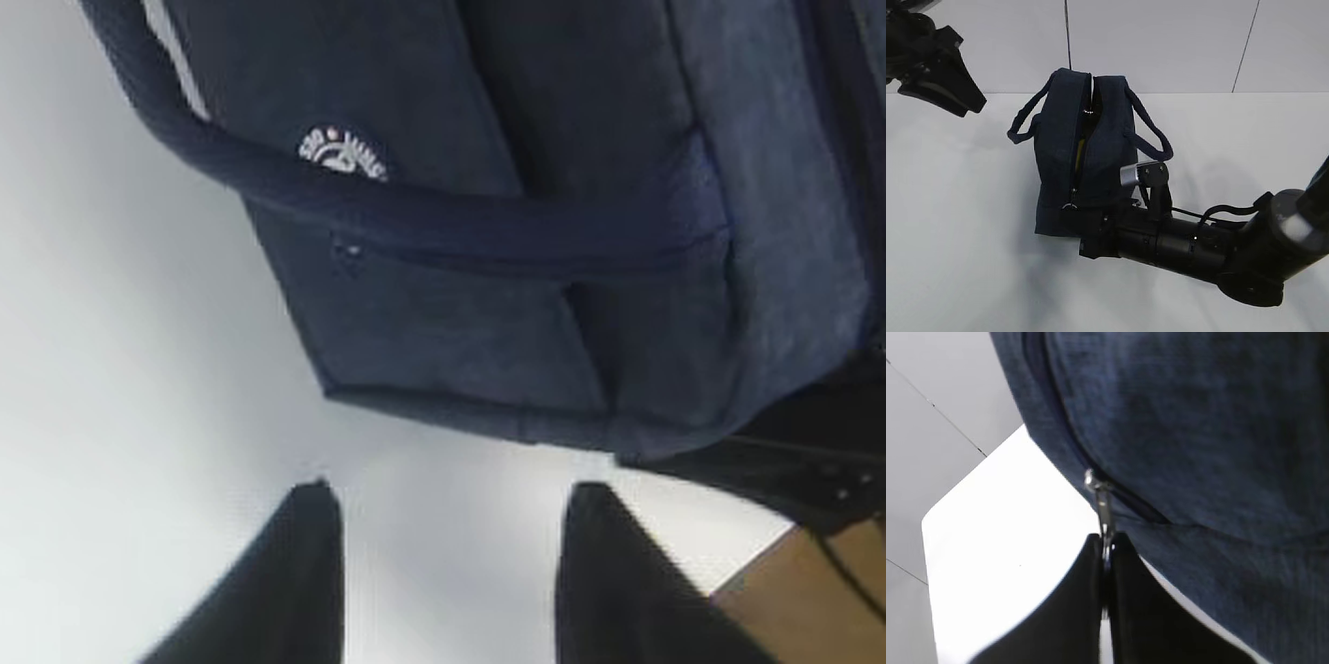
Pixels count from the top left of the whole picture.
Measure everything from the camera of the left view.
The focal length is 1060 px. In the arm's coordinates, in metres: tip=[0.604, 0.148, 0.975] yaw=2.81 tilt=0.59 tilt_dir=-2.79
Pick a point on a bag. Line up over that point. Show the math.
Bag: pixel (607, 119)
Spot straight below the gripper: (112, 382)
Offset right in the image ≈ 0.056 m
Offset up in the image ≈ 0.059 m
Image right, in the arm's axes = (cos(yaw), sin(yaw)) = (cos(2.81), sin(2.81)) = (-0.946, 0.326)
Image up, in the arm's axes = (-sin(yaw), cos(yaw)) = (-0.326, -0.946)
Move = offset right · image right + offset up · image up = 0.056 · (-0.946, 0.326) + 0.059 · (-0.326, -0.946) = (-0.072, -0.038) m
Target = tip + move = (0.604, 0.148) + (-0.072, -0.038) = (0.532, 0.110) m
Distance to move = √((-0.072)² + (-0.038)²) = 0.081 m
Lined up already (within 0.02 m)? 0.081 ≥ 0.02, so no
